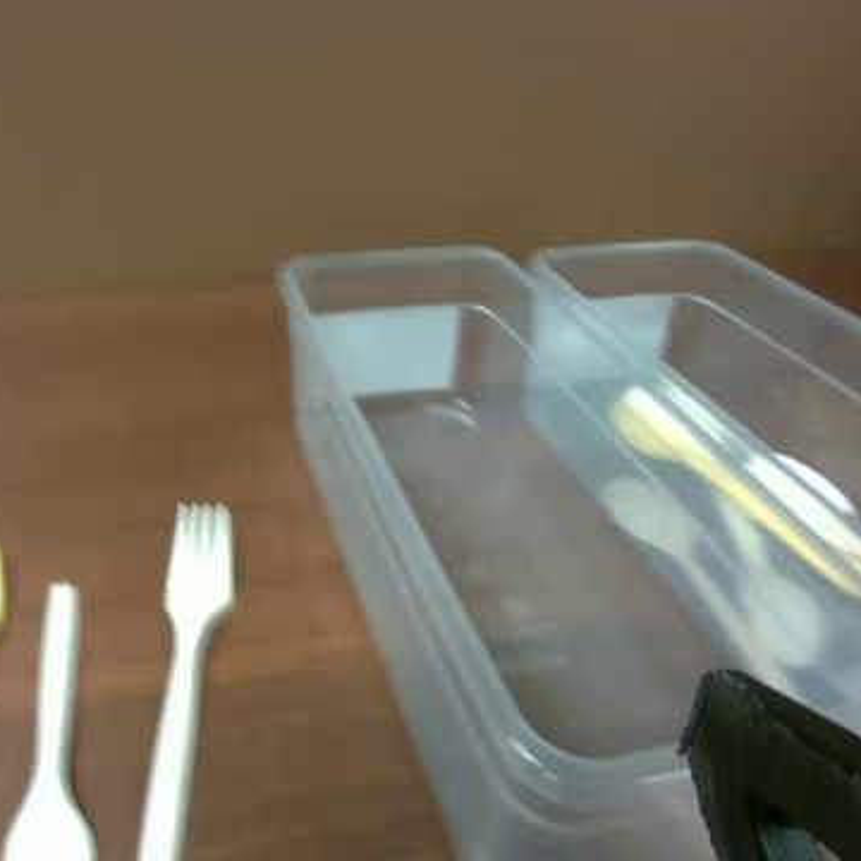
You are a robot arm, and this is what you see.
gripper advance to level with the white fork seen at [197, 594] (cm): 21.3
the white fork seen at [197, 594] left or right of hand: left
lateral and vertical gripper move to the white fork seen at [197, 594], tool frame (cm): left 5.9, then down 14.8
